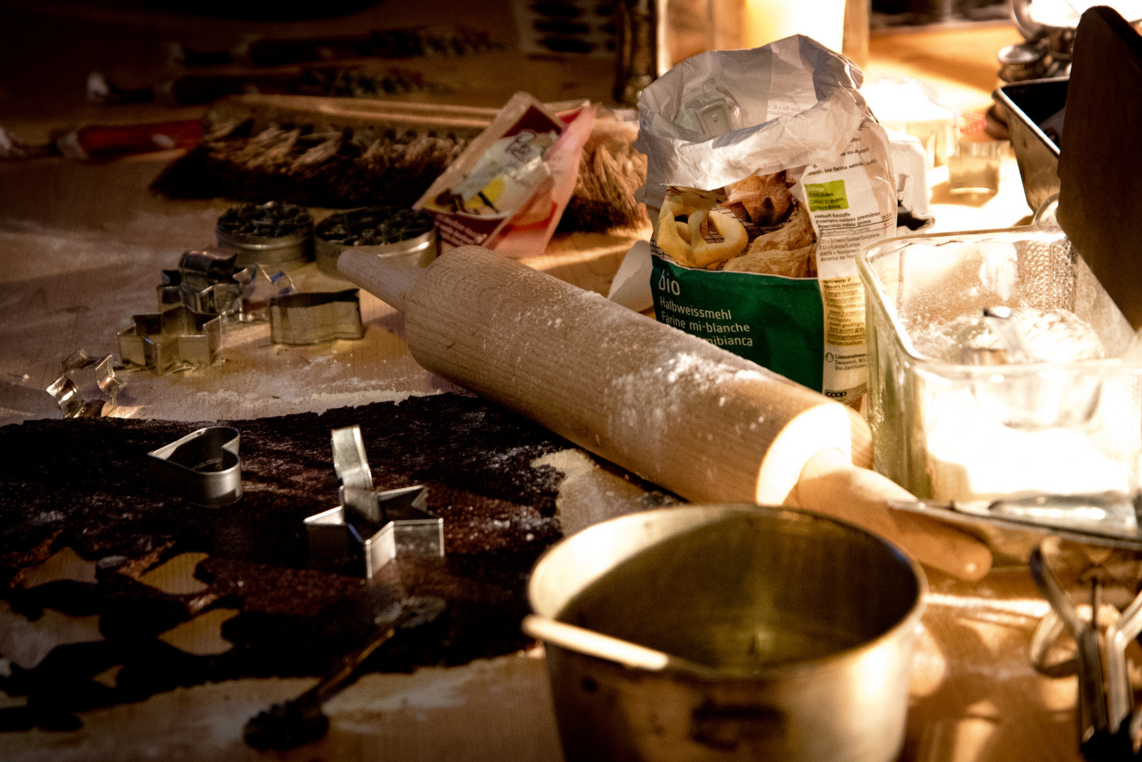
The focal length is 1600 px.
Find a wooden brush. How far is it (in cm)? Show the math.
Pixel: (378, 156)
Edge pixels: (176, 160), (645, 171)
Size in pixels = √((645 - 176)² + (171 - 160)²) = 469 px
True size ≈ 34.6 cm
Distance from the camera = focal length × true size / size in pixels = 1600 × 34.6 / 469 = 118.0 cm
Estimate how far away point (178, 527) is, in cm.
73.3
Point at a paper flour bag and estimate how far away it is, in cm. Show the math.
Pixel: (768, 207)
Edge pixels: (741, 53), (800, 382)
Size in pixels = √((800 - 741)² + (382 - 53)²) = 334 px
True size ≈ 17.1 cm
Distance from the camera = focal length × true size / size in pixels = 1600 × 17.1 / 334 = 81.9 cm
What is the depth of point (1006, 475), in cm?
67.4
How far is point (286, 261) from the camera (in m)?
1.065
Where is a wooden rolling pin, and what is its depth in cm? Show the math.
Pixel: (648, 396)
Edge pixels: (343, 255), (987, 552)
Size in pixels = √((987 - 343)² + (552 - 255)²) = 709 px
True size ≈ 33.4 cm
Distance from the camera = focal length × true size / size in pixels = 1600 × 33.4 / 709 = 75.4 cm
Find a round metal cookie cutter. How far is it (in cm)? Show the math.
Pixel: (375, 236)
Edge pixels: (314, 240), (435, 231)
Size in pixels = √((435 - 314)² + (240 - 231)²) = 121 px
True size ≈ 7.9 cm
Distance from the camera = focal length × true size / size in pixels = 1600 × 7.9 / 121 = 104.5 cm
